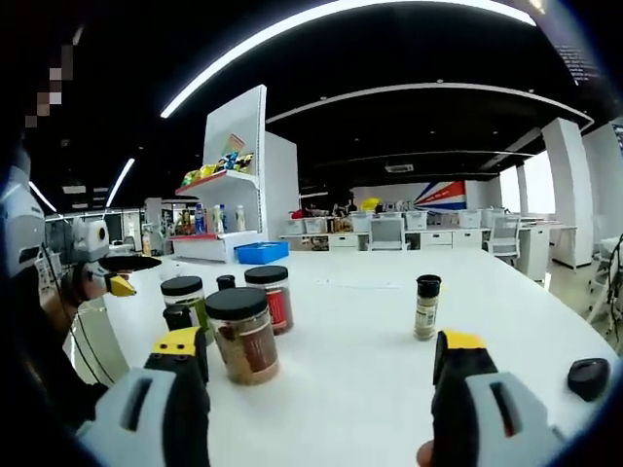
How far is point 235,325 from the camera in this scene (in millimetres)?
206

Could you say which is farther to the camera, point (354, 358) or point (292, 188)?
point (292, 188)

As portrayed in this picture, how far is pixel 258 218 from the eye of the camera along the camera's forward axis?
1.353 meters

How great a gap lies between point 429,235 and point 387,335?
2.181 metres

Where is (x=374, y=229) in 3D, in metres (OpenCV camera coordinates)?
(0.644, -0.062, 2.457)

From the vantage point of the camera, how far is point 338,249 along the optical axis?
8.738 ft

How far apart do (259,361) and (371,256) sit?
0.903 metres

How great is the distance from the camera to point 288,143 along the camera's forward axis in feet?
12.173

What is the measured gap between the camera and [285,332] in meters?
0.363

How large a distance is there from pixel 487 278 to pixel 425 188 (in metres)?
7.131

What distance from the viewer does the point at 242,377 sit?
0.692ft

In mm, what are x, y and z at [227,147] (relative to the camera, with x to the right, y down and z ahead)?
(-768, -709, 1445)

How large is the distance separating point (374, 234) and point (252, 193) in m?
1.615

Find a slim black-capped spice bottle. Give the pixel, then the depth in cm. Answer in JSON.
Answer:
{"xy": [426, 307], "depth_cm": 28.1}

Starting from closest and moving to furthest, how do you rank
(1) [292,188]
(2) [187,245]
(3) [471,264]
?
(3) [471,264], (2) [187,245], (1) [292,188]

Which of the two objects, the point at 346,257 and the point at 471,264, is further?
the point at 346,257

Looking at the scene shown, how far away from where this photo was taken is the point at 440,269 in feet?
2.172

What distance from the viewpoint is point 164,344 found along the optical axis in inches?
2.49
